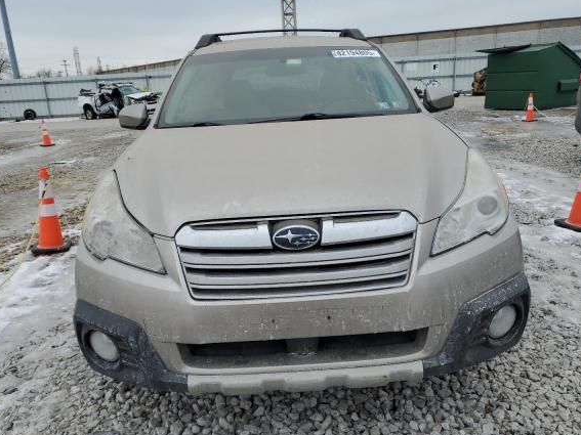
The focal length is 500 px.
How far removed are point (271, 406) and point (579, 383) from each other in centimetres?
149

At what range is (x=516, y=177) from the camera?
22.4ft

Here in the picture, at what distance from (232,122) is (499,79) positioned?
1515 centimetres

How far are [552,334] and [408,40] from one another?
44.9 meters

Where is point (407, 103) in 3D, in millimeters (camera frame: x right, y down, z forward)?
(700, -681, 2986)

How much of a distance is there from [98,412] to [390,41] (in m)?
46.0

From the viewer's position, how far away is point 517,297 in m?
1.97

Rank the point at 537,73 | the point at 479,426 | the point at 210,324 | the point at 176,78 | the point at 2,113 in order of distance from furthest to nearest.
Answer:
1. the point at 2,113
2. the point at 537,73
3. the point at 176,78
4. the point at 479,426
5. the point at 210,324

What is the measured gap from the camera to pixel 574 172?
7.09 meters

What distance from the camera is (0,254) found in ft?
15.3

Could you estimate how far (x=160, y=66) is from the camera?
58.6 metres

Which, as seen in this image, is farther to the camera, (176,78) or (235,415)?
(176,78)

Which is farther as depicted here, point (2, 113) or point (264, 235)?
point (2, 113)

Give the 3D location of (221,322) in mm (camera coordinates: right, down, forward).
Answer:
(-248, 382, 1787)

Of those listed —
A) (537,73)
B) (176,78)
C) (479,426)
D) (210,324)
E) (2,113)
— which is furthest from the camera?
(2,113)

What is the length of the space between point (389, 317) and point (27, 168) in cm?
1010

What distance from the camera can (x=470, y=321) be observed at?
187 centimetres

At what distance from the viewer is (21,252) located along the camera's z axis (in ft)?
15.3

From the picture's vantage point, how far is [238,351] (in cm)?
190

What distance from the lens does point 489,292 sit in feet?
6.28

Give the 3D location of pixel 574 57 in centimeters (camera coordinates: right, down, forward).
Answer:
(849, -478, 1498)

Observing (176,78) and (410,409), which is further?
(176,78)

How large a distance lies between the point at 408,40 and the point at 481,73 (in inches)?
820
